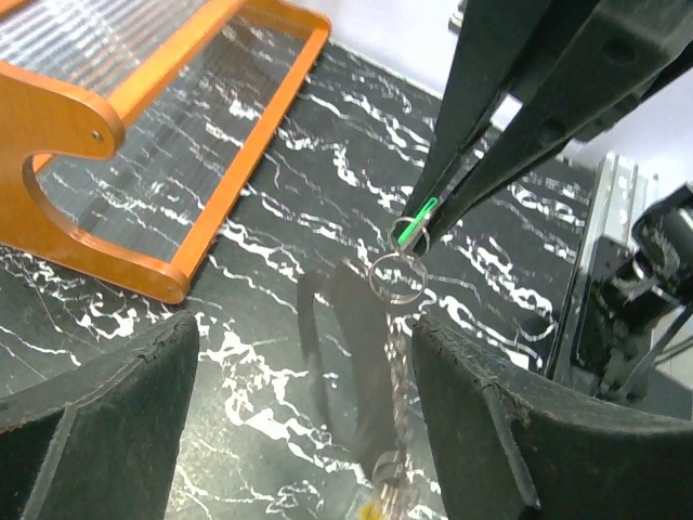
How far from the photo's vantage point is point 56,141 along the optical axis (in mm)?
261

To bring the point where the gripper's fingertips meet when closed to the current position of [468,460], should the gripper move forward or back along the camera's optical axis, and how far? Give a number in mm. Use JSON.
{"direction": "back", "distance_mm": 50}

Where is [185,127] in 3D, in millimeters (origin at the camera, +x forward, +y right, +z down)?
(503, -177, -146)

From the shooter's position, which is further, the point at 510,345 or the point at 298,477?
the point at 510,345

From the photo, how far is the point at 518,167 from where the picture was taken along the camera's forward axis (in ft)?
0.533

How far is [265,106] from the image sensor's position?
0.563 metres

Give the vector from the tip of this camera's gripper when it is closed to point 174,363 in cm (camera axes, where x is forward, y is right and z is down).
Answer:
(-2.9, -3.1, 0.8)

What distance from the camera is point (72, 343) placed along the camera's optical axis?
0.329 m

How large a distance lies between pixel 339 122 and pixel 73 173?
307 mm

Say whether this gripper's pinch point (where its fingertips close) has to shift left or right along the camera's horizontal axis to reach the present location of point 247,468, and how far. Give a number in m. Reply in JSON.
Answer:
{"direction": "left", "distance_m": 0.054}

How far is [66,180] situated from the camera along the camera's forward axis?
0.417 m

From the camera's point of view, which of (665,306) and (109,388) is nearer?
(109,388)

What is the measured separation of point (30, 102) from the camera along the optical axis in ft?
0.802

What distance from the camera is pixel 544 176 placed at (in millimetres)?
626

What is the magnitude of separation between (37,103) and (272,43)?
471mm

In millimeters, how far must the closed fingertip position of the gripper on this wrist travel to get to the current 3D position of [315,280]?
277

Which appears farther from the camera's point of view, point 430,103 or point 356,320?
point 430,103

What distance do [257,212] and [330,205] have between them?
3.11 inches

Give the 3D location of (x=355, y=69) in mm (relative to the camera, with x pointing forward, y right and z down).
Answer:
(668, 12, -269)

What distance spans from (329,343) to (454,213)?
0.231 meters

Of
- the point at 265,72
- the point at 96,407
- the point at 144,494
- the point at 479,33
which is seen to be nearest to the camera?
the point at 96,407

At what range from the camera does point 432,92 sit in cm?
68.5

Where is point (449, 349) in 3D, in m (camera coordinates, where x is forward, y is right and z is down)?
(0.111, 0.024, 0.021)

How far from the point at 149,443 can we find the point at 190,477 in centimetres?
23.1

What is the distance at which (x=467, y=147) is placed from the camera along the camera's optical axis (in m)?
0.169

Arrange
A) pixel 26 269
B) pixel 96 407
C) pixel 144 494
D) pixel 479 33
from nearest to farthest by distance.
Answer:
1. pixel 96 407
2. pixel 144 494
3. pixel 479 33
4. pixel 26 269

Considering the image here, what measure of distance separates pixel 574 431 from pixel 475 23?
119 mm
